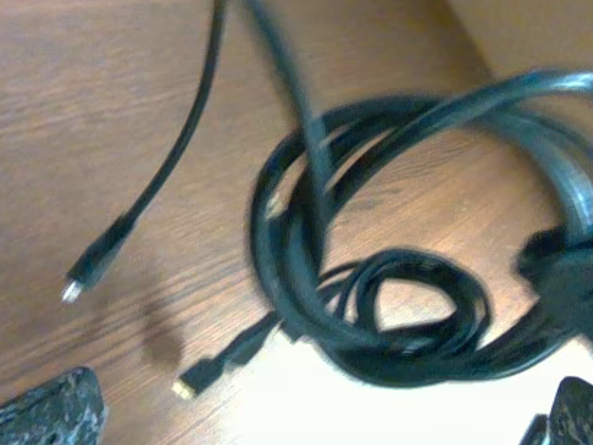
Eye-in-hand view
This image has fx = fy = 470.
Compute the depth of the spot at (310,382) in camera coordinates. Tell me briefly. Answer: Measured from the camera, the spot at (310,382) is 15.7 in away.
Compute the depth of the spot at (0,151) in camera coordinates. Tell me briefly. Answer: Measured from the camera, the spot at (0,151) is 13.6 in away.
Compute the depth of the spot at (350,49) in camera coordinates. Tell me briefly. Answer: Measured from the camera, the spot at (350,49) is 23.4 in away.
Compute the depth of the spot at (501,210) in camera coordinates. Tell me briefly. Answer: Measured from the camera, the spot at (501,210) is 25.3 in away.
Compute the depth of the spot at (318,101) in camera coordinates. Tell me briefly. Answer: Measured from the camera, the spot at (318,101) is 20.8 in away.
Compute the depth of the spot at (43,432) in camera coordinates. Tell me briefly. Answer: Measured from the camera, the spot at (43,432) is 3.1 in away.
